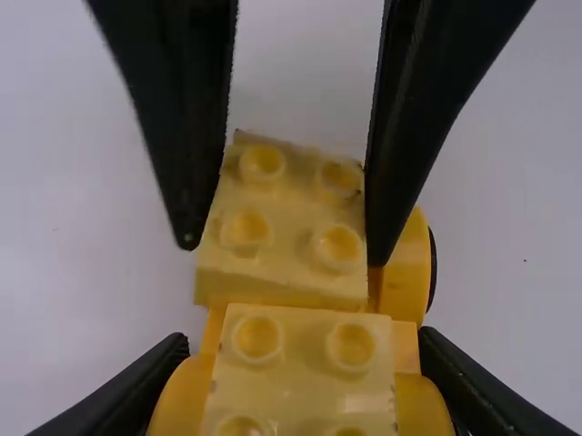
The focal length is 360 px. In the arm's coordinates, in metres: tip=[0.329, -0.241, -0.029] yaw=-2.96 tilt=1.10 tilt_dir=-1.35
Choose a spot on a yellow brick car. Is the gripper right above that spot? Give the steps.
Yellow brick car: at (305, 359)
Where the gripper would land: (300, 350)
Error right in the picture ~ 0.004 m
Error up in the picture ~ -0.012 m
Picture right, in the arm's axes = (cos(yaw), sin(yaw)) = (cos(-2.96), sin(-2.96)) = (-0.984, -0.181)
Picture up, in the arm's axes = (-sin(yaw), cos(yaw)) = (0.181, -0.984)
Move = error right * picture right + error up * picture up = 0.004 * (-0.984, -0.181) + (-0.012) * (0.181, -0.984) = (-0.006, 0.011) m
Target = tip + move = (0.329, -0.241) + (-0.006, 0.011) = (0.323, -0.230) m
Distance to move = sqrt((-0.006)**2 + 0.011**2) = 0.013 m
Lined up (within 0.02 m)? 0.013 < 0.02, so yes
